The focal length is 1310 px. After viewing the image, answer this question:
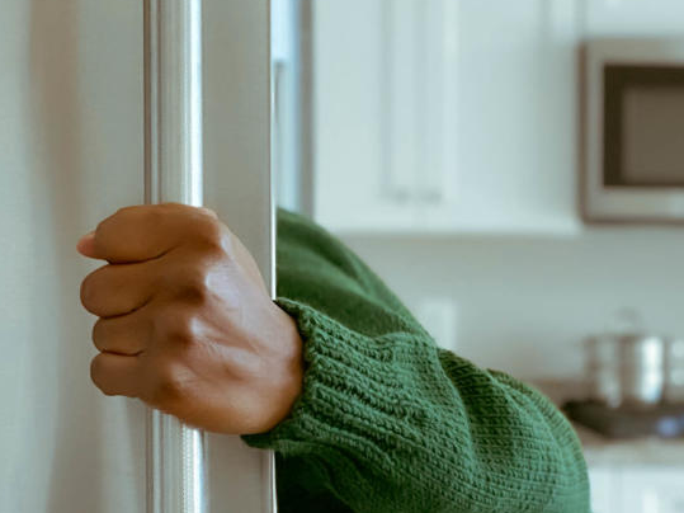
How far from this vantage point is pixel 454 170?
2.63m

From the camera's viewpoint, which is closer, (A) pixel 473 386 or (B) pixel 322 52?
(A) pixel 473 386

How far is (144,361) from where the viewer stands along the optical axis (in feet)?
1.47

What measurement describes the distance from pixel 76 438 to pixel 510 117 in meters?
2.23

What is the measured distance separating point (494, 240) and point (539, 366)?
0.99 feet

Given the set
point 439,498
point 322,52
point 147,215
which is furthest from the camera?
point 322,52

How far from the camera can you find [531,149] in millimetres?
2645

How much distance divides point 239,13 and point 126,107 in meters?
0.05

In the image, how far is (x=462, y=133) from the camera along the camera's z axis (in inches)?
104

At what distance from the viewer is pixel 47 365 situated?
481 mm

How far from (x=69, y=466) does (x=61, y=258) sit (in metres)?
0.08

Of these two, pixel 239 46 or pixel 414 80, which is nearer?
pixel 239 46

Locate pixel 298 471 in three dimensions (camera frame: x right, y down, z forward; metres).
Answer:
(-0.02, 0.12, 0.69)

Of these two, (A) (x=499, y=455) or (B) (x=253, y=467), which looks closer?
(B) (x=253, y=467)

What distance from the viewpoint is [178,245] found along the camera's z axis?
448 millimetres

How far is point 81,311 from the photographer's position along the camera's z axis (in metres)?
0.48

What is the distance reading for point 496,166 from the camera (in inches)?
104

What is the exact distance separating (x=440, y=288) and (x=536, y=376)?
0.96 feet

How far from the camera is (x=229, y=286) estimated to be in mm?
459

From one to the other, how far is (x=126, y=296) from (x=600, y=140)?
222 centimetres

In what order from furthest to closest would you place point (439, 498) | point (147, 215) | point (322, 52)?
1. point (322, 52)
2. point (439, 498)
3. point (147, 215)

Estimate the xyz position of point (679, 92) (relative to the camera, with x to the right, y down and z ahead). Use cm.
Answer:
(66, -32, 260)

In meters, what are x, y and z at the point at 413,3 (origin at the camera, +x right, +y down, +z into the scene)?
(0.14, -0.50, 2.63)
